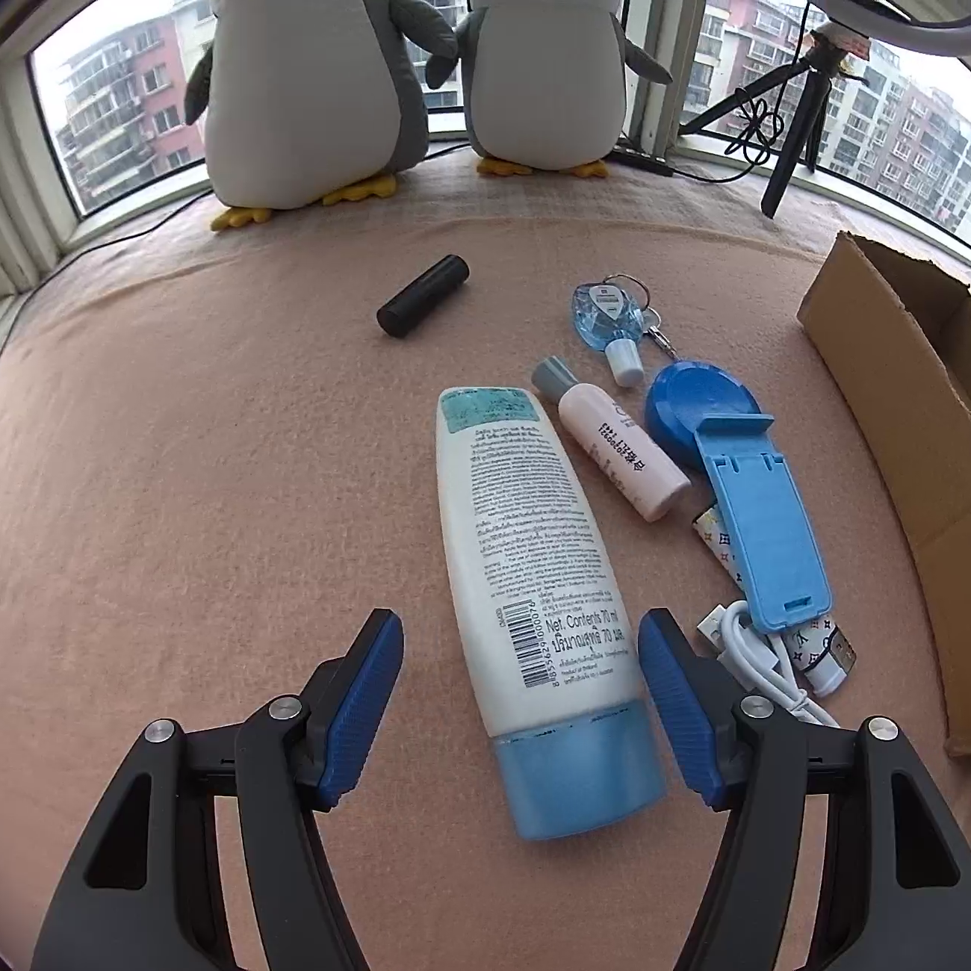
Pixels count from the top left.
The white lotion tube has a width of 4.3 cm.
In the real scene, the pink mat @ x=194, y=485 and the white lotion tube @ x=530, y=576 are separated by 14.2 cm, point to point.
